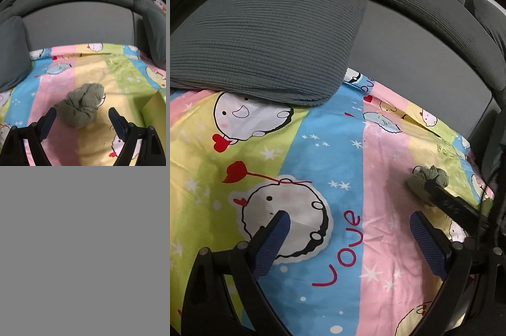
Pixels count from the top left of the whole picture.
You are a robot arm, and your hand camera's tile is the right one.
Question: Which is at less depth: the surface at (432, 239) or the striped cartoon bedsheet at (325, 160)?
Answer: Going with the surface at (432, 239).

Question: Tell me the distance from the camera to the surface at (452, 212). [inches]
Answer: About 5.3 inches.

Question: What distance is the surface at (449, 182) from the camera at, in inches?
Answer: Looks like 12.5 inches.

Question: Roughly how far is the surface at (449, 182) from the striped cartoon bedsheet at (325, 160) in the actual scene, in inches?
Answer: It comes to 11.9 inches.

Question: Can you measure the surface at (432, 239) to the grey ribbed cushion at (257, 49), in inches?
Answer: I'd say 12.4 inches.

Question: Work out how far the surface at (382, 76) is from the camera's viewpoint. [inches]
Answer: Its depth is about 15.7 inches.

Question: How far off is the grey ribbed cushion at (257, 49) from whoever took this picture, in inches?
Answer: 7.0 inches.

